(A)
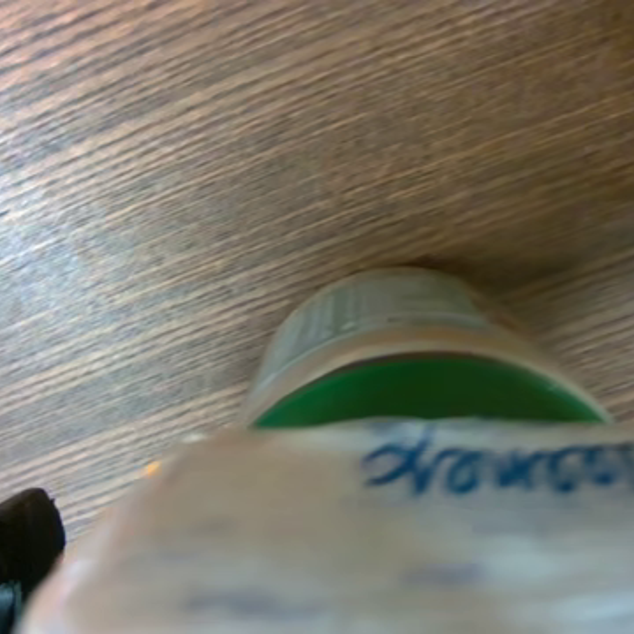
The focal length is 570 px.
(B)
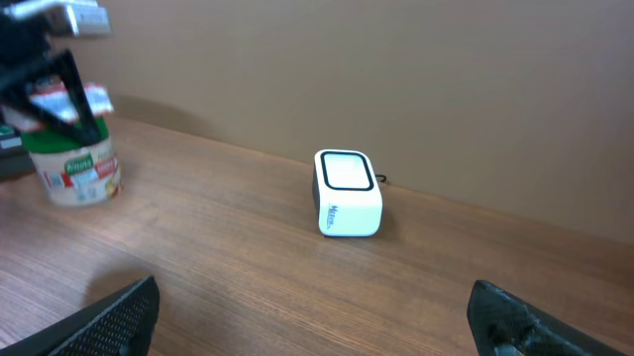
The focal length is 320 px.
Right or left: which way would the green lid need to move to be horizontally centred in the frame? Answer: right
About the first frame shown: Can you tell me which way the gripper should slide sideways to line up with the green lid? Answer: right
